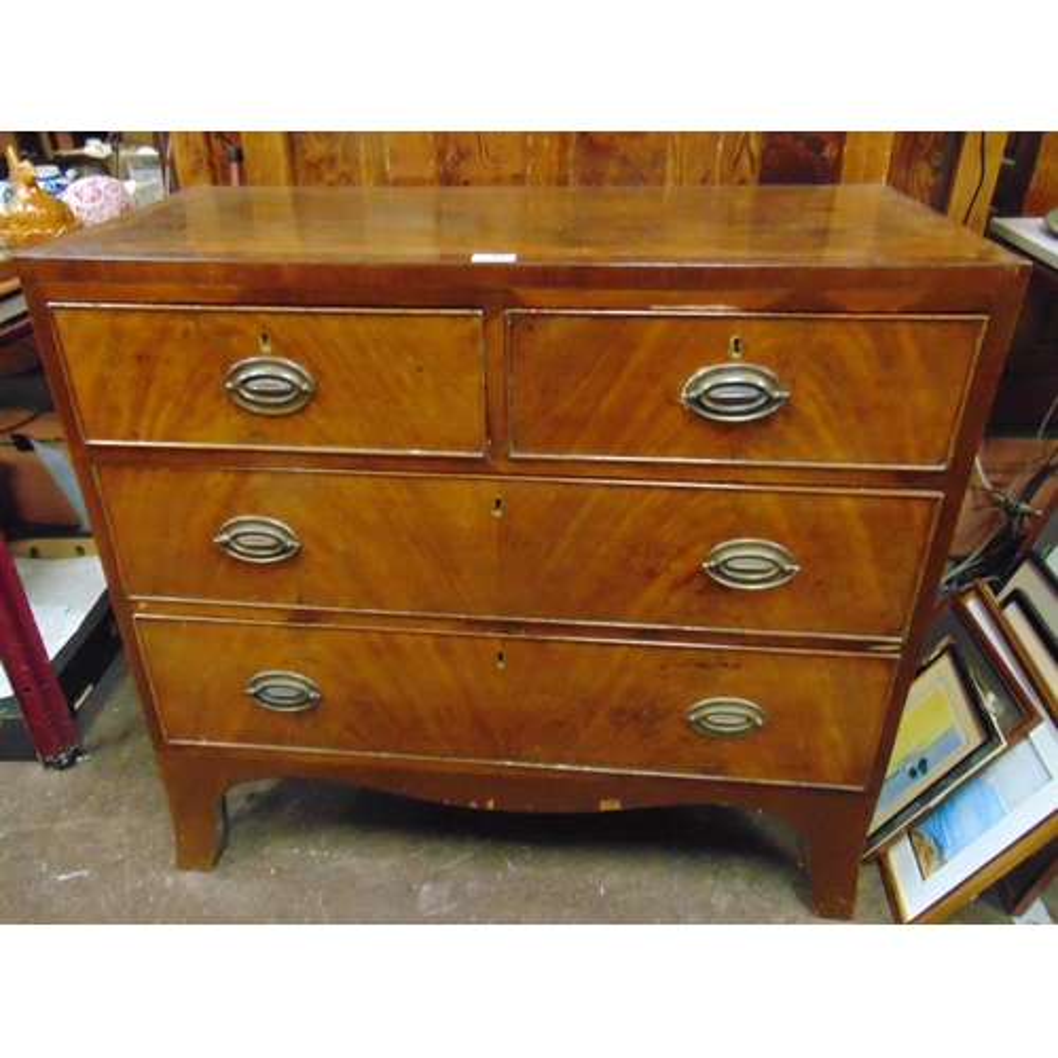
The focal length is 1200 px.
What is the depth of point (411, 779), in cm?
151.7
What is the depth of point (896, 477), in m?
1.265
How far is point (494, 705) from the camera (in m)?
1.444
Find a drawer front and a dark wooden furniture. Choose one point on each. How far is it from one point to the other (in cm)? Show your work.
Drawer front: pixel (523, 549), depth ≈ 134.1 cm
Dark wooden furniture: pixel (527, 491), depth ≈ 130.9 cm
Offset across the image ≈ 6.3 cm
Depth offset = 134.1 − 130.9 = 3.2 cm
Total distance = √(offset across the image² + depth offset²) = √(6.3² + 3.2²) = 7.1 cm
